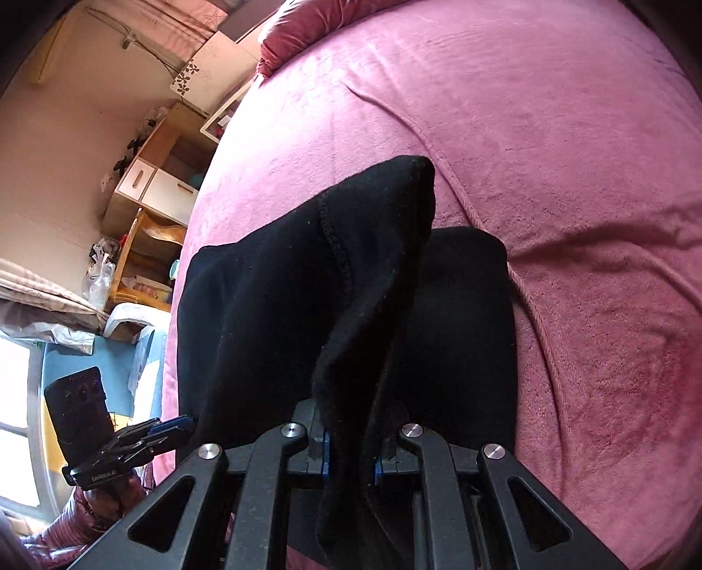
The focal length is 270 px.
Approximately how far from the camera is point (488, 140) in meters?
0.159

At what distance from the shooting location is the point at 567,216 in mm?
118

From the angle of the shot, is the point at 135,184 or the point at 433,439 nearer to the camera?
the point at 433,439

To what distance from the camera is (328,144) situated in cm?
27.1

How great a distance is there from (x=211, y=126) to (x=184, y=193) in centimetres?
50.3

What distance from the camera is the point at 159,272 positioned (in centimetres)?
146.4

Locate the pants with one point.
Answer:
(351, 307)

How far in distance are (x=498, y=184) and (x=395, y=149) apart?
0.100 metres

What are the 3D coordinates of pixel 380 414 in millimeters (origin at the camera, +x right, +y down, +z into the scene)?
(11, 38, 88)

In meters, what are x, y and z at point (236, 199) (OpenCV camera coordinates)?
(-0.175, -0.165, 0.370)

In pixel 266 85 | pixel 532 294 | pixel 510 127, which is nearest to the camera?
pixel 532 294

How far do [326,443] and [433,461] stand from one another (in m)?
0.034

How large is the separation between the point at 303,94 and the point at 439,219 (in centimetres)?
42.7

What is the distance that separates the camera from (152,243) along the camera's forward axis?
1.309 m

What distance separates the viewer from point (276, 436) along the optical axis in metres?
0.076

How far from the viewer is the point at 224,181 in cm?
44.2

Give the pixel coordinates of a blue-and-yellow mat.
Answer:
(109, 368)

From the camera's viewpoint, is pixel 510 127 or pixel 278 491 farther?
pixel 510 127

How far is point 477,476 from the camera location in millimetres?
61
